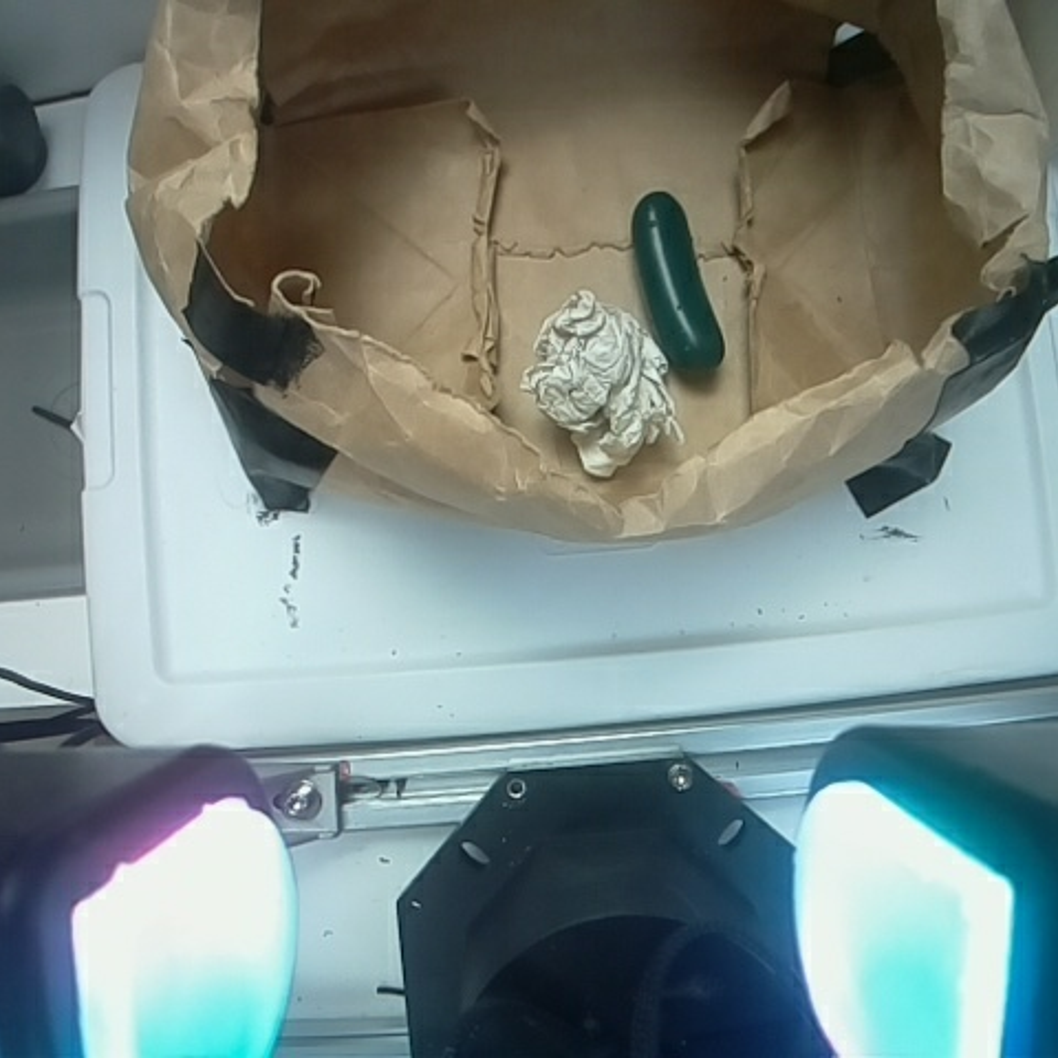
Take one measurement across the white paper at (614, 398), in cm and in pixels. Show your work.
Real size ≈ 5.6 cm
Opposite edges: (551, 316), (649, 444)
Apparent size = √((649 − 551)² + (444 − 316)²) = 161 px
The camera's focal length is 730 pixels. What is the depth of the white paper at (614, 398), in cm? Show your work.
Distance from the camera = focal length × real size ÷ apparent size = 730 × 5.6 ÷ 161 = 25.4 cm
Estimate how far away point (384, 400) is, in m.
0.161
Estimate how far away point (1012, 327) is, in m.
0.158
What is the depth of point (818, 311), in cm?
28.3
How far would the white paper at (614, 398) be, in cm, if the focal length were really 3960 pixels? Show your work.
Distance from the camera = focal length × real size ÷ apparent size = 3960 × 5.6 ÷ 161 = 137.7 cm
